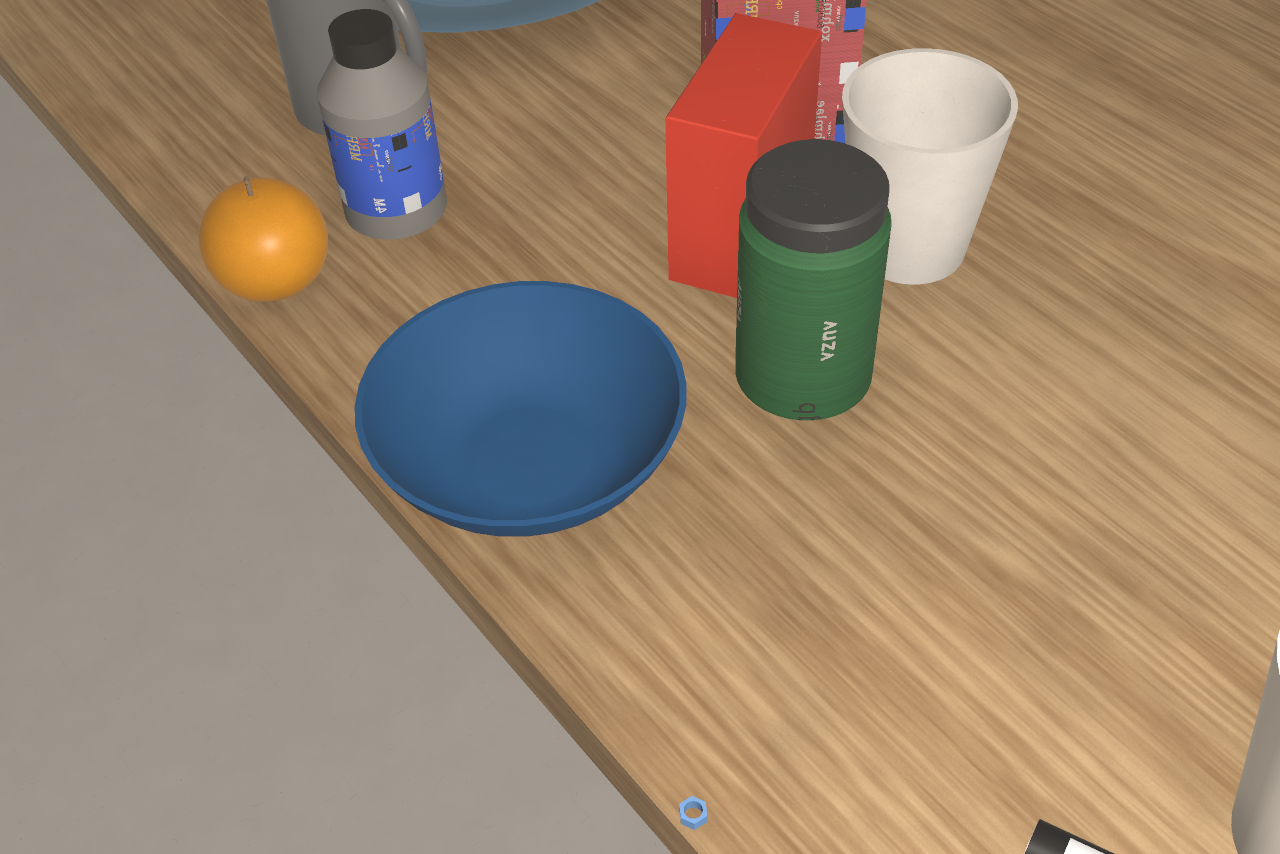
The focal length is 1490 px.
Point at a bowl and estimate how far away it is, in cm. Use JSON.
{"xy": [521, 407], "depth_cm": 67.5}
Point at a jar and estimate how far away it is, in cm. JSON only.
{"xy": [810, 278], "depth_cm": 59.8}
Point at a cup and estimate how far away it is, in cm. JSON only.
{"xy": [930, 180], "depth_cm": 66.6}
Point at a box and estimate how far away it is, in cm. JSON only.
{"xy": [728, 135], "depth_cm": 65.2}
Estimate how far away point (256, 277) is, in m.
0.698
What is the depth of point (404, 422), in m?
0.650
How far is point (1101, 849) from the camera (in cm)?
51.2
